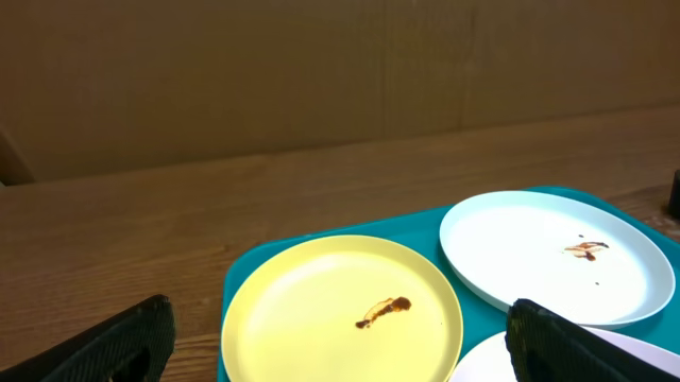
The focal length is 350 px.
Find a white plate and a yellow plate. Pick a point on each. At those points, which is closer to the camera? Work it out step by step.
White plate: at (508, 229), depth ≈ 37.2 cm
Yellow plate: at (293, 340), depth ≈ 27.3 cm
Depths: 27.3 < 37.2
Closer: yellow plate
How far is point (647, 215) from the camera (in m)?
0.38
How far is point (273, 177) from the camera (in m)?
0.53
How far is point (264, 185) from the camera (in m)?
0.52
